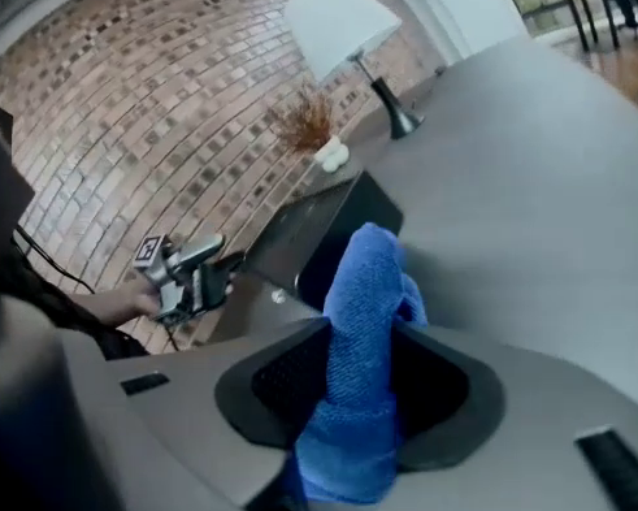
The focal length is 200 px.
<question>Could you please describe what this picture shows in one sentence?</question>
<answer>A gripper holds a blue cloth near a grey surface with a dark box, a lamp and a small white vase of dried reddish-brown stems, while a person's hand holding another gripper device is visible at the left in front of a brick-patterned surface.</answer>
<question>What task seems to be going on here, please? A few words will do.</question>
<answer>Wiping or moving a cloth with a gripper</answer>
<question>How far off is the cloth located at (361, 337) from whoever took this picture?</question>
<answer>Approximately 3.9 inches.</answer>
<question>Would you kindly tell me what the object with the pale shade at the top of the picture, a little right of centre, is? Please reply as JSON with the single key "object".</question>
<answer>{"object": "table lamp"}</answer>
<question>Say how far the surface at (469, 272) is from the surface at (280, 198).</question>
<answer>Approximately 29.5 inches.</answer>
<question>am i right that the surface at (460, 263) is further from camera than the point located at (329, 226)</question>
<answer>No.</answer>
